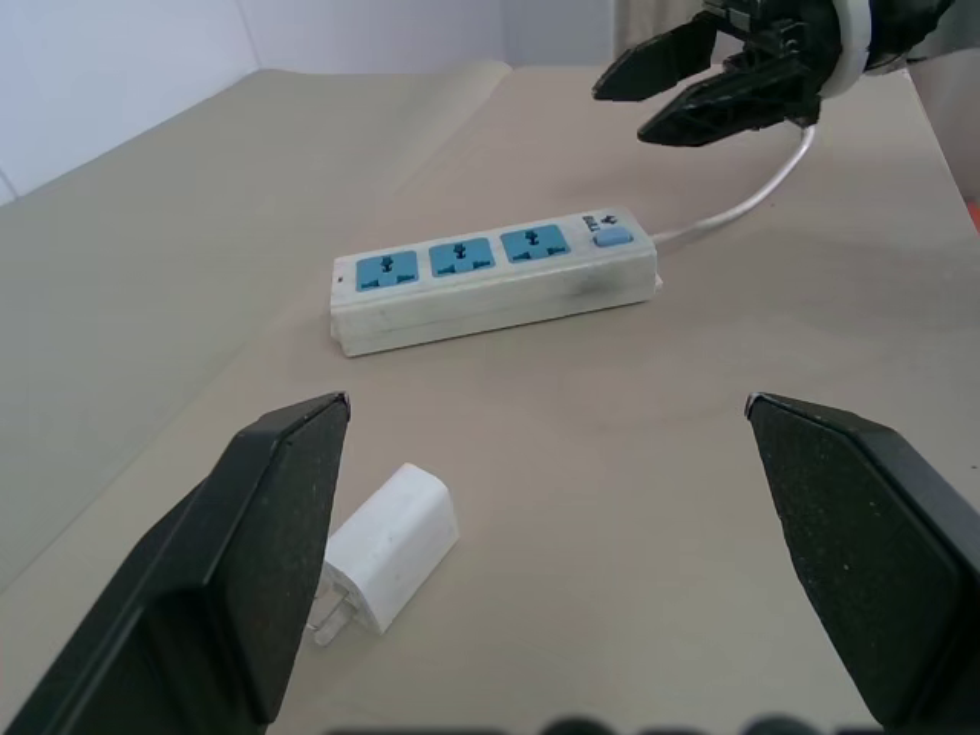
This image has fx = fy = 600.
What does the white charger at pixel (378,558) measure lengthwise?
A) 3.4 cm B) 7.0 cm
B
So how long's the power strip at pixel (548,268)?
A) 36.2 cm B) 4.1 cm C) 8.4 cm D) 17.4 cm
D
what depth is the white charger at pixel (378,558) at
A) 2.8 cm B) 5.3 cm C) 19.5 cm D) 10.2 cm
C
